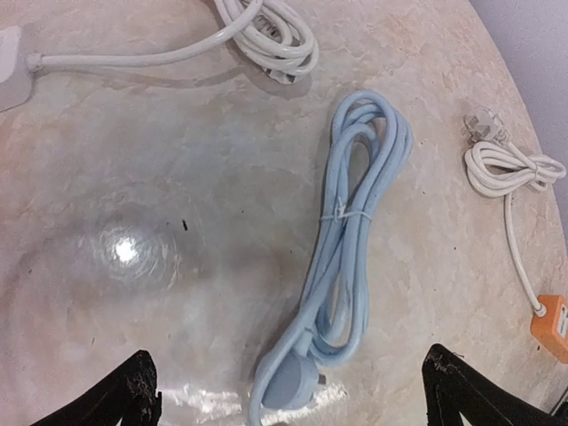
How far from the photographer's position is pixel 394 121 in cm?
20.1

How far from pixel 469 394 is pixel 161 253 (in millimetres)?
161

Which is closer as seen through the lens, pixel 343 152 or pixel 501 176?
pixel 343 152

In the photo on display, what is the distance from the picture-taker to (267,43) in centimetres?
16.0

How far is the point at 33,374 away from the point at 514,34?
0.695 m

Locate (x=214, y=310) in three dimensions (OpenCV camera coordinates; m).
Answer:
(-0.041, 0.056, 0.172)

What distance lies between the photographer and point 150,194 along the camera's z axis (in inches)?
6.76

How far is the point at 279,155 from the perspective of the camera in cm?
20.1

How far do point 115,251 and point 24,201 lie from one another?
71 mm

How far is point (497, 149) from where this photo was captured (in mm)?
261

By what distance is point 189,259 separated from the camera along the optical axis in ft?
0.568

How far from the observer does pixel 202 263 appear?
17.5cm

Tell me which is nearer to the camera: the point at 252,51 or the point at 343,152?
the point at 252,51

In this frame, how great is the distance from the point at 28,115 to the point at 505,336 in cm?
44.6

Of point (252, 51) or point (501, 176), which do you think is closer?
point (252, 51)

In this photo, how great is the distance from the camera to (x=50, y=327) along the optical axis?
0.456ft

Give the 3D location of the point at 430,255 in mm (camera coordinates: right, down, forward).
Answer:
(115, 33, 227)
